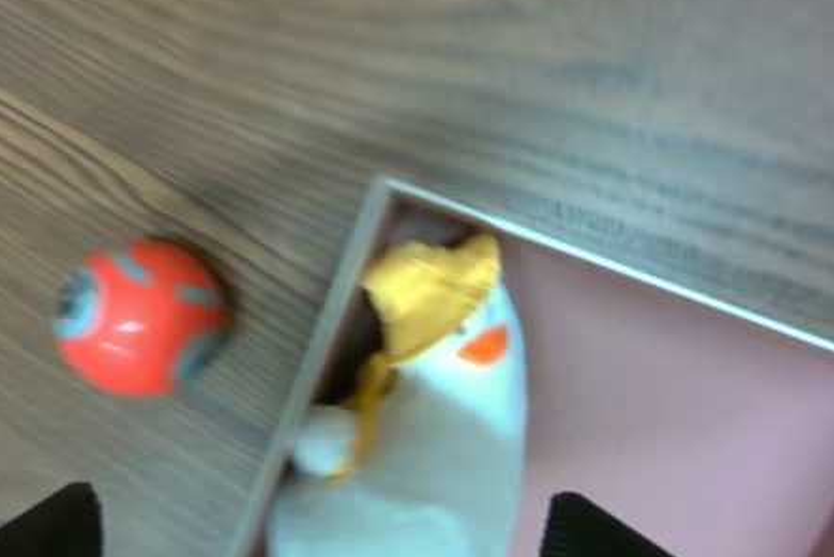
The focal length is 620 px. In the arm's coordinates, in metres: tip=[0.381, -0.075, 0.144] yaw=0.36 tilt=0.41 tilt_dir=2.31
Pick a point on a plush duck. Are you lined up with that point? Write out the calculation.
Plush duck: pixel (393, 514)
Where the gripper would land: (375, 379)
Offset right in the picture ≈ 0.007 m
Offset up in the picture ≈ -0.035 m
Picture right, in the arm's axes = (cos(yaw), sin(yaw)) = (cos(0.36), sin(0.36)) = (0.936, 0.352)
Picture up, in the arm's axes = (-sin(yaw), cos(yaw)) = (-0.352, 0.936)
Move = offset right · picture right + offset up · picture up = 0.007 · (0.936, 0.352) + (-0.035) · (-0.352, 0.936) = (0.019, -0.030) m
Target = tip + move = (0.381, -0.075) + (0.019, -0.030) = (0.400, -0.105) m
Distance to move = √(0.019² + (-0.030)²) = 0.036 m
Lined up (within 0.02 m)? 0.036 ≥ 0.02, so no
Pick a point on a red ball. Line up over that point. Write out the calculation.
Red ball: pixel (138, 325)
Where the gripper would land: (375, 379)
Offset right in the picture ≈ -0.078 m
Offset up in the picture ≈ 0.017 m
Picture right, in the arm's axes = (cos(yaw), sin(yaw)) = (cos(0.36), sin(0.36)) = (0.936, 0.352)
Picture up, in the arm's axes = (-sin(yaw), cos(yaw)) = (-0.352, 0.936)
Move = offset right · picture right + offset up · picture up = -0.078 · (0.936, 0.352) + 0.017 · (-0.352, 0.936) = (-0.079, -0.012) m
Target = tip + move = (0.381, -0.075) + (-0.079, -0.012) = (0.302, -0.087) m
Distance to move = √((-0.079)² + (-0.012)²) = 0.080 m
Already lined up (within 0.02 m)? 0.080 ≥ 0.02, so no
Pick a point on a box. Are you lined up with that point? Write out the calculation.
Box: pixel (721, 425)
Where the gripper would land: (375, 379)
Offset right in the picture ≈ 0.125 m
Offset up in the picture ≈ -0.021 m
Picture right, in the arm's axes = (cos(yaw), sin(yaw)) = (cos(0.36), sin(0.36)) = (0.936, 0.352)
Picture up, in the arm's axes = (-sin(yaw), cos(yaw)) = (-0.352, 0.936)
Move = offset right · picture right + offset up · picture up = 0.125 · (0.936, 0.352) + (-0.021) · (-0.352, 0.936) = (0.124, 0.024) m
Target = tip + move = (0.381, -0.075) + (0.124, 0.024) = (0.505, -0.051) m
Distance to move = √(0.124² + 0.024²) = 0.126 m
Lined up (within 0.02 m)? 0.126 ≥ 0.02, so no
